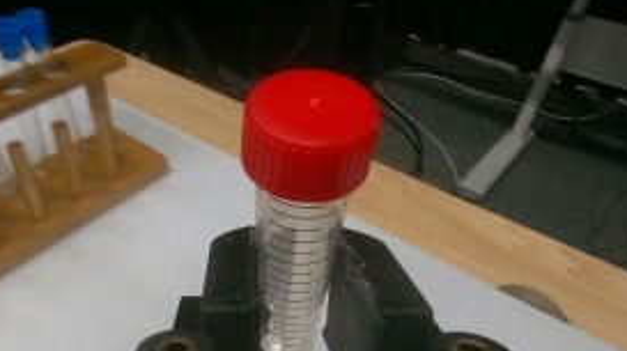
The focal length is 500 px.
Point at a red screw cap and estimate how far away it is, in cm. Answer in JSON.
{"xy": [311, 120], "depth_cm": 6.0}
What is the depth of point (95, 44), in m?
0.349
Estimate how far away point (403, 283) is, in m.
0.079
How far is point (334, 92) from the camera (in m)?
0.064
